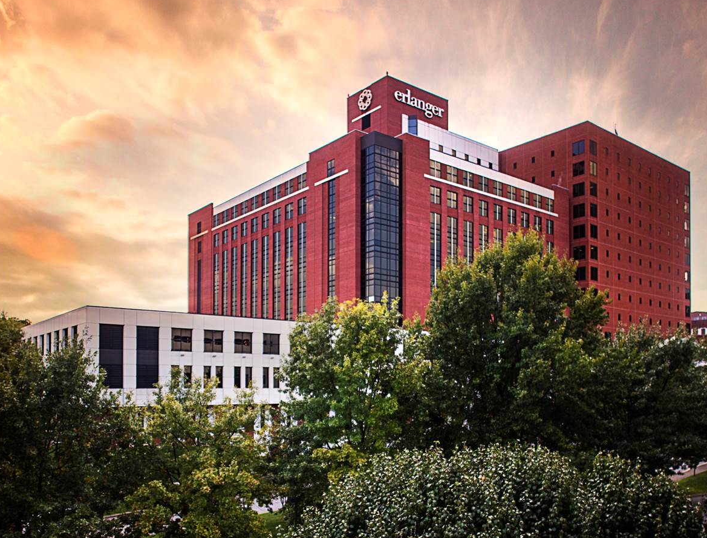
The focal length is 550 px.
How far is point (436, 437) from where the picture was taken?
25893 mm

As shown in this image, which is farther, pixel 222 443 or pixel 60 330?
pixel 60 330

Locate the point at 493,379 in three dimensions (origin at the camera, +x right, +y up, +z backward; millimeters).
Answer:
(6475, -5121, -25804)

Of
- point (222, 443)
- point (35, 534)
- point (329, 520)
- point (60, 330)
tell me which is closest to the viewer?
point (329, 520)

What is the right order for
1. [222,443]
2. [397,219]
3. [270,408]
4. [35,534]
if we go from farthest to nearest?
[397,219] > [270,408] > [222,443] > [35,534]

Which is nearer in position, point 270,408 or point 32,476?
point 32,476

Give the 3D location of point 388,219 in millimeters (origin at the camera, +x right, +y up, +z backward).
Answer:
(4804, 6793, -76745)

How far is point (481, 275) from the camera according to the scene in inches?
1069

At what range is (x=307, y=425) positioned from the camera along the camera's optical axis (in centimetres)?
2288

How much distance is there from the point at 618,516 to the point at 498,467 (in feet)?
8.72

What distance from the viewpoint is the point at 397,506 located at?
11.5 m

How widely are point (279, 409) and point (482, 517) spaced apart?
51.1 feet

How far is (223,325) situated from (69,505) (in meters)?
37.4

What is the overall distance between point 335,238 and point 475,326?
53703 mm

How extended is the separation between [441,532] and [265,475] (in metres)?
12.2

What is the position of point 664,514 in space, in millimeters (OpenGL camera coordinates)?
(7219, -5716, -13041)

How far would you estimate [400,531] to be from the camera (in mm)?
10991

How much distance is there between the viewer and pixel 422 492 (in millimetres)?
12047

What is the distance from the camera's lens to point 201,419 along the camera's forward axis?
19801mm

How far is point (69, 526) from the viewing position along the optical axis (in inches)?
580

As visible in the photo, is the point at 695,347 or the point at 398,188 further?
the point at 398,188

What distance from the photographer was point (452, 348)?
27.0 meters

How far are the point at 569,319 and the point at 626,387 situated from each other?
4.39m
